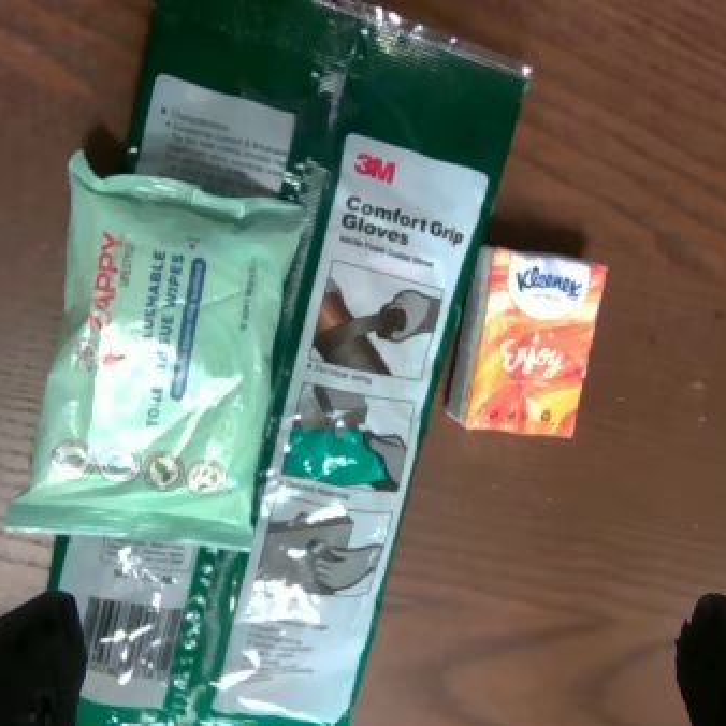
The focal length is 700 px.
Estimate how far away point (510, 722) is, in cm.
35.6
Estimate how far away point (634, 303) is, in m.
0.320
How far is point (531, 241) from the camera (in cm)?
29.8
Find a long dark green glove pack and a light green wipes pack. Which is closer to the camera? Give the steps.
Long dark green glove pack: at (316, 106), depth ≈ 24.9 cm
Light green wipes pack: at (179, 254), depth ≈ 22.6 cm
Comparison: 22.6 < 24.9
Answer: light green wipes pack
